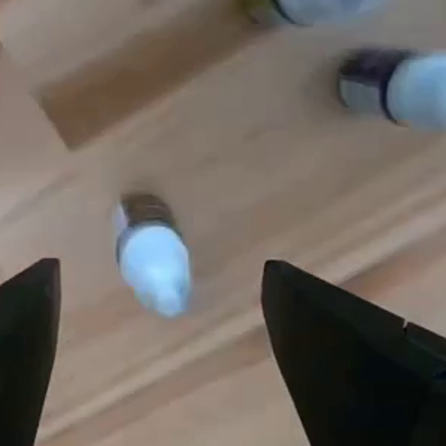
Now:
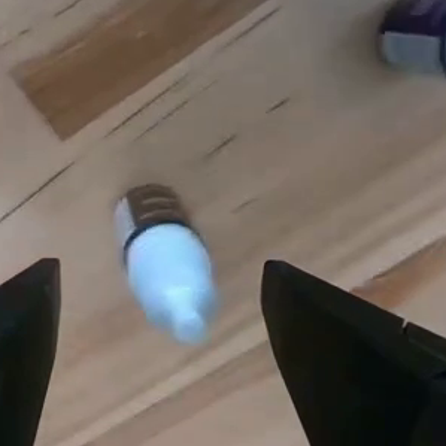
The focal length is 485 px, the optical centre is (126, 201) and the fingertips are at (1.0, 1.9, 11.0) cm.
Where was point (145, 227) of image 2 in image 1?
[136, 227]
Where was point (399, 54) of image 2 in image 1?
[352, 98]
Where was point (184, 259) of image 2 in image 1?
[169, 256]
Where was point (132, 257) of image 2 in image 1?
[124, 252]
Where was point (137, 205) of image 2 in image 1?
[131, 207]
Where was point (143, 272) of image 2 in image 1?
[134, 266]
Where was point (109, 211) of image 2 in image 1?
[107, 210]
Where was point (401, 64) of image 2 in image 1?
[355, 107]
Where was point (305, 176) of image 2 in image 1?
[275, 192]
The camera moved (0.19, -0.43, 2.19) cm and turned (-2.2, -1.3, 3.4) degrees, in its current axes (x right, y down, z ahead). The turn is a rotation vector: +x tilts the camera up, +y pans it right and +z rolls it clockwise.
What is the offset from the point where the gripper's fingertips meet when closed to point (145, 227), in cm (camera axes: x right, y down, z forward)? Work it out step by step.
Match in image 1: (136, 227)
Lens distortion: small
Corrected for the turn = (136, 227) rotated by (2.2, 1.3, -3.4) degrees = (148, 207)
Parallax in y = 207 - 227 = -20 px
Pixels from centre = 207 - 201 = 6 px
Depth = (focal length * move down - pixels from centre * move ahead) / parallax = (485 * (-0.43) - 6 * 2.19) / (-20) = (-208.55 - 13.14) / (-20) = -221.69 / (-20) = 11.1 cm
Right of the camera = (x - centre x) * depth / focal length = (145 - 126) * 11.1 / 485 = 0.4 cm
Down from the camera = (y - centre y) * depth / focal length = (227 - 201) * 11.1 / 485 = 0.6 cm
Offset = (right, down, depth) - fingertips = (0.4, 0.6, 11.1) - (1.0, 1.9, 11.0) = (-0.6, -1.3, 0.1) cm
Is that point where the fingertips would close? maybe
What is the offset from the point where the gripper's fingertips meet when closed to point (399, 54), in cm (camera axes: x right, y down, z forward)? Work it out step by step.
Match in image 1: (352, 98)
Lens distortion: small
Corrected for the turn = (352, 98) rotated by (2.2, 1.3, -3.4) degrees = (361, 63)
Parallax in x = 361 - 399 = -38 px
Pixels from centre = 361 - 126 = 235 px
Depth = (focal length * move right - pixels from centre * move ahead) / parallax = (485 * 0.19 - 235 * 2.19) / (-38) = (92.15 - 514.65) / (-38) = -422.5 / (-38) = 11.1 cm
Right of the camera = (x - centre x) * depth / focal length = (399 - 126) * 11.1 / 485 = 6.2 cm
Down from the camera = (y - centre y) * depth / focal length = (54 - 201) * 11.1 / 485 = -3.4 cm
Offset = (right, down, depth) - fingertips = (6.2, -3.4, 11.1) - (1.0, 1.9, 11.0) = (5.2, -5.3, 0.1) cm
Is that point where the fingertips would close? no
